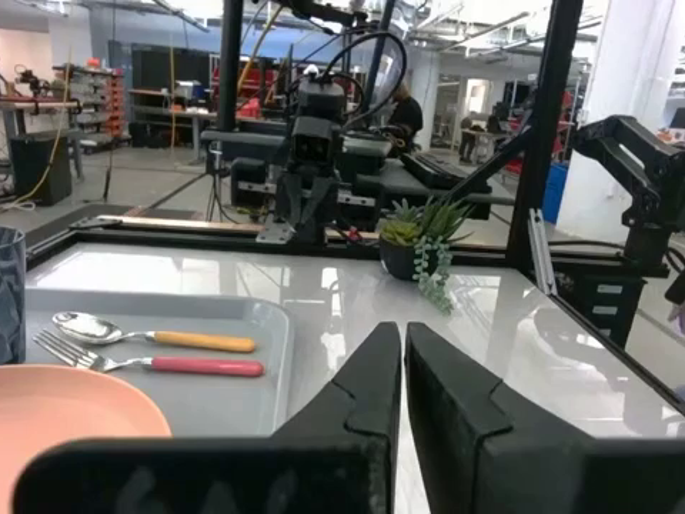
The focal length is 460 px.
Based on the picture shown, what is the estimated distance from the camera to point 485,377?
7.5cm

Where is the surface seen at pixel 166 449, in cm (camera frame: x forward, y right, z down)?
(3.5, -1.3, 1.5)

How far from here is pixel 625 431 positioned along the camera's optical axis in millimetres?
441

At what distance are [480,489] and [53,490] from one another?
1.84 inches

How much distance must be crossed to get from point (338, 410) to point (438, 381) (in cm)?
1.9

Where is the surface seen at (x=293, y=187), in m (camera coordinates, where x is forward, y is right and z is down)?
(0.581, -0.061, -0.086)

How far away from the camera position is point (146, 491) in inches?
1.42

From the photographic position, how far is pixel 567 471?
1.50 inches

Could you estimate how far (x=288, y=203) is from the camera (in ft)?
1.921

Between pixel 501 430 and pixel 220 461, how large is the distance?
0.125ft

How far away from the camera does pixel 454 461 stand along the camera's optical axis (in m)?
0.068

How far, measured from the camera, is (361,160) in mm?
2185

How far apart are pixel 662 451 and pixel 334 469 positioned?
25mm

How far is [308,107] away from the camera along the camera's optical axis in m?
0.612

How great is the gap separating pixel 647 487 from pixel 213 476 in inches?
1.33

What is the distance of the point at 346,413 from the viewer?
64mm

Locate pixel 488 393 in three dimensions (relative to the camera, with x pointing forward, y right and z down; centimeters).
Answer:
(6.9, 2.2, 2.1)

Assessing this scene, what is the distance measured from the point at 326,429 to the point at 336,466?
0.026 meters
